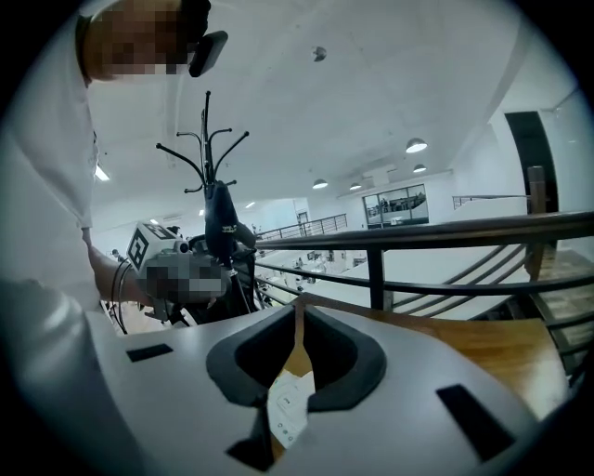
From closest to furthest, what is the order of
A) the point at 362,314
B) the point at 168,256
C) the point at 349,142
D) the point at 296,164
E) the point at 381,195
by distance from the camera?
1. the point at 168,256
2. the point at 362,314
3. the point at 349,142
4. the point at 296,164
5. the point at 381,195

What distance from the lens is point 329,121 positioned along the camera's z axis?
2.897m

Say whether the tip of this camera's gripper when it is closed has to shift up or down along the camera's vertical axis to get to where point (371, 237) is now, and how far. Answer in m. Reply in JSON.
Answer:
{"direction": "up", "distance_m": 0.056}

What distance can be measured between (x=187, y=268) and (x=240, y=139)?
1.737 feet

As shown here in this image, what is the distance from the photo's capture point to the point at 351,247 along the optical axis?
0.574 metres

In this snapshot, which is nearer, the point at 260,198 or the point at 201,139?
the point at 201,139

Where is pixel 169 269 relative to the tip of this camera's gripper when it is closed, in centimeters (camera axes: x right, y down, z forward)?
(-19.7, -0.4, 6.8)

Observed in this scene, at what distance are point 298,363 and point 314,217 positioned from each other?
5.800 metres

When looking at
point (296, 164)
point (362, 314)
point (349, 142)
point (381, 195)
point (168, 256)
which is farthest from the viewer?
point (381, 195)

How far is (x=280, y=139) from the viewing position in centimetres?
339.3

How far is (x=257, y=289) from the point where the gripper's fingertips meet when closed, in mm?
1624

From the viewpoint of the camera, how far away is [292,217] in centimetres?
571.7

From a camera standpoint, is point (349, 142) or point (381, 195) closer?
point (349, 142)

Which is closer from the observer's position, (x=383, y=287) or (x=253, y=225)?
(x=383, y=287)

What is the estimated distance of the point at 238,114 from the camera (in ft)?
7.215

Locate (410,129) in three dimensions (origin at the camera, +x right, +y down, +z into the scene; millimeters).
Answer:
(3375, -3269, 2927)

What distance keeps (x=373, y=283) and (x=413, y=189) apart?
6.919 metres

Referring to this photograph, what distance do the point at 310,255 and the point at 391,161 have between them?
5115mm

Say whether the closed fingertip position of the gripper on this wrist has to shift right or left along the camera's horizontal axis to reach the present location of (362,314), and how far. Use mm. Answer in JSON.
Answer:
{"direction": "right", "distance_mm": 243}

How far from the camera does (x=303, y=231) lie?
5.778 metres

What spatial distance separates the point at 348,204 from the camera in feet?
21.259

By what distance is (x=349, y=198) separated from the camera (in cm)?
641.3

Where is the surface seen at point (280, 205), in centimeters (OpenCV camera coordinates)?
(-69.3, -126.9, 541.5)

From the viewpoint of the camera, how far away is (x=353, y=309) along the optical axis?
1.657 feet

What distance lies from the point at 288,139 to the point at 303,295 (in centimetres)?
408.7

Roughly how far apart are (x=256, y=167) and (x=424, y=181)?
6701mm

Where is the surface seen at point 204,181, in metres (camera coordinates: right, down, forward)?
(-0.369, -0.223, 0.474)
